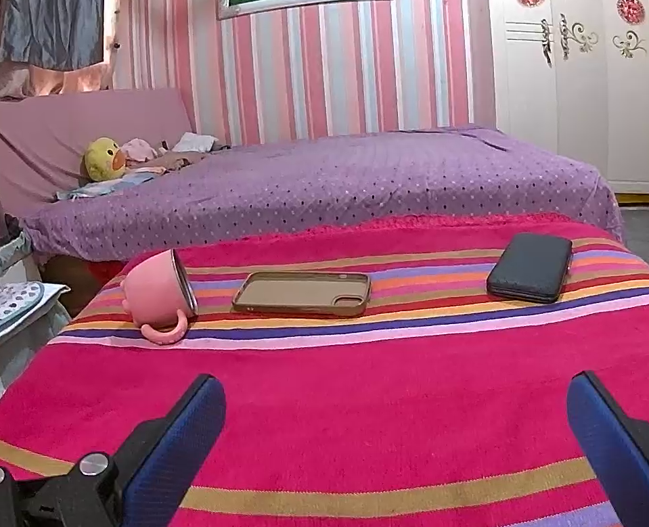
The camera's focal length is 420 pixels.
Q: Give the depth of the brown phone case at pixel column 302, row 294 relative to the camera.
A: 46.4 cm
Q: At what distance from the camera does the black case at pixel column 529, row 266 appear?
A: 42.4 cm
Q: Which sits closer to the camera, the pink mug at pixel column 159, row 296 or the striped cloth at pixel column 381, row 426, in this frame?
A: the striped cloth
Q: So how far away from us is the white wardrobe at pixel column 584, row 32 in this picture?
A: 194.9 cm
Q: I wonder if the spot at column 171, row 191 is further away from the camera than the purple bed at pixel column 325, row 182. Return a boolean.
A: true
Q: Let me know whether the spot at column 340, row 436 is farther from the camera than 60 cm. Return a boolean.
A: false
